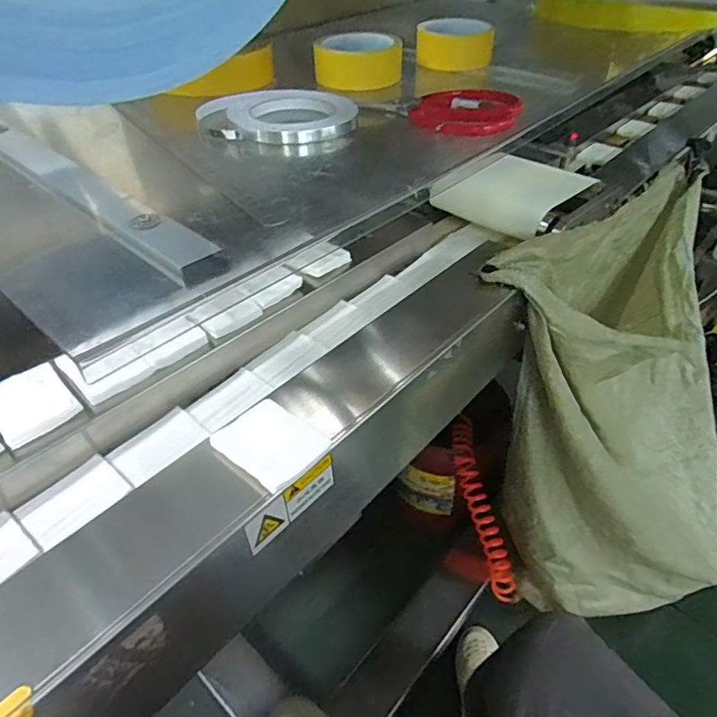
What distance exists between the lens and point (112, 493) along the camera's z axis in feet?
1.668

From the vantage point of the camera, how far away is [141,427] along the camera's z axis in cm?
57.0

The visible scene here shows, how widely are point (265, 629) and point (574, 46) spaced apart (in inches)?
50.59

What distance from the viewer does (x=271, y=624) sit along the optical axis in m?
1.212

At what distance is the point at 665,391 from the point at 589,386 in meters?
0.467

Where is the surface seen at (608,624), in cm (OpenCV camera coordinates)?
(62.6, 66.6, 130.9)

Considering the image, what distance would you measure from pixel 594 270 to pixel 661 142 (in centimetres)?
74.8

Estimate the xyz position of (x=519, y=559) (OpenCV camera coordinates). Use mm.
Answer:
(364, 455, 1181)

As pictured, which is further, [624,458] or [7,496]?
[624,458]

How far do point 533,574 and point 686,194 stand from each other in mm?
845

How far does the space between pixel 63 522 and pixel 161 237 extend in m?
0.319

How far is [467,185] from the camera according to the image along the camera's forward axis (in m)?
0.799

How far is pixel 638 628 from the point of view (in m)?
1.279

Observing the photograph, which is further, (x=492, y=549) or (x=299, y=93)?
(x=492, y=549)

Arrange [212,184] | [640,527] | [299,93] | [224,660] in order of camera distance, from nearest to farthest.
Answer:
[212,184]
[299,93]
[640,527]
[224,660]

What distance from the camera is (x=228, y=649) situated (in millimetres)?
1037

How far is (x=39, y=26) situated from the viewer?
0.222 m

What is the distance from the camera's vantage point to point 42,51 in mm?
226

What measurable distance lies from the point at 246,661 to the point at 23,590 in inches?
18.43

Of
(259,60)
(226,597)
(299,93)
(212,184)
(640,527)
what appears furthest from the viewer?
(640,527)

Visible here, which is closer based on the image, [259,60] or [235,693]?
[259,60]

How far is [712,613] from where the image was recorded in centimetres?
117.3

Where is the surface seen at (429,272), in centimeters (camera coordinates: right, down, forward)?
(10.6, -13.0, 78.2)
